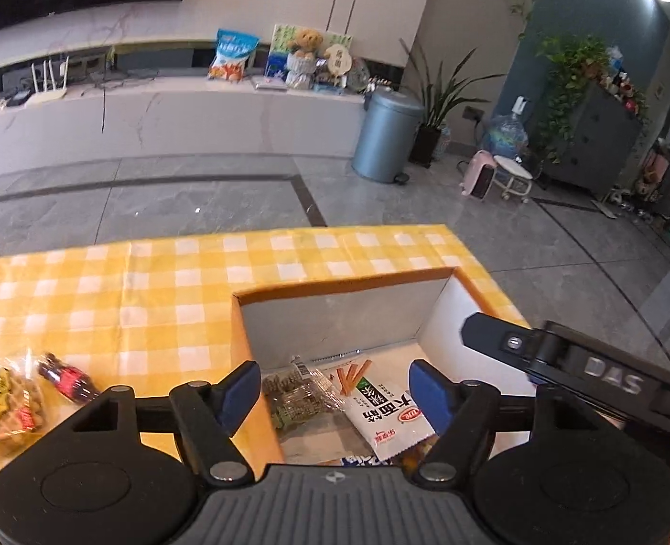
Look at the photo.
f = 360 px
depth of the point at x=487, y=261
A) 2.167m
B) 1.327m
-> B
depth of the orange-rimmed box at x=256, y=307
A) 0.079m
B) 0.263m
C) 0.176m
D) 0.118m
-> B
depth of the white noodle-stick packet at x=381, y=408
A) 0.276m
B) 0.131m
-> A
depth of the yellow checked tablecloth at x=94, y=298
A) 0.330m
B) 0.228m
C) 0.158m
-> A
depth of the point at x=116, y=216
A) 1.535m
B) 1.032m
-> B
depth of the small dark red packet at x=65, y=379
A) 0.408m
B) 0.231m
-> B
